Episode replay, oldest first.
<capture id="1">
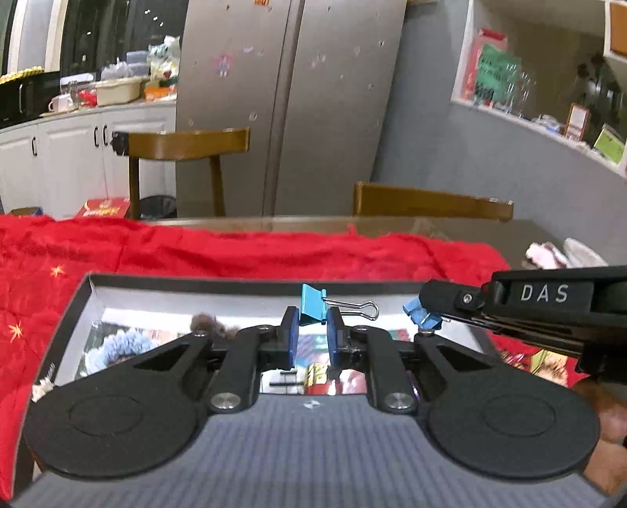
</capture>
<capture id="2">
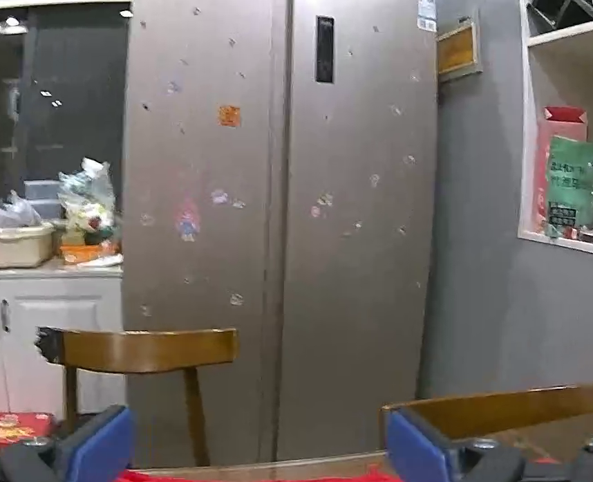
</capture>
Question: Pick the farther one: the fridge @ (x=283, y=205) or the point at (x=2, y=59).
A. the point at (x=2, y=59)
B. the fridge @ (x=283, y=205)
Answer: A

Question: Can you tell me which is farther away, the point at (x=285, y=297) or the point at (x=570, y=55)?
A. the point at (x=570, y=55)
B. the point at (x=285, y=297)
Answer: B

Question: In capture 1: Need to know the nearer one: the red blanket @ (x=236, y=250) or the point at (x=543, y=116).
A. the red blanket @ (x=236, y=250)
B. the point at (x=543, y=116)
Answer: A

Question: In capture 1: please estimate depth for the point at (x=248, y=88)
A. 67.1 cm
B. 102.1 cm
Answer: B

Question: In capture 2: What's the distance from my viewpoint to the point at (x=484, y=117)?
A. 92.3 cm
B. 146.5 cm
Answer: B

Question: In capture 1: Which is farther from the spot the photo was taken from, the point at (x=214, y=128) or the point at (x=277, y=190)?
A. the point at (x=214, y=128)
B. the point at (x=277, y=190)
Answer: B

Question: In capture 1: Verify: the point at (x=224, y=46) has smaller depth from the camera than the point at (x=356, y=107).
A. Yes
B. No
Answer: A

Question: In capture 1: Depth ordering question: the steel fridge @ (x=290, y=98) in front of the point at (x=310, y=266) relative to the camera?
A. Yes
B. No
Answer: B

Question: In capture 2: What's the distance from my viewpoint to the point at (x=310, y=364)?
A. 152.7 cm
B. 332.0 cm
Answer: A

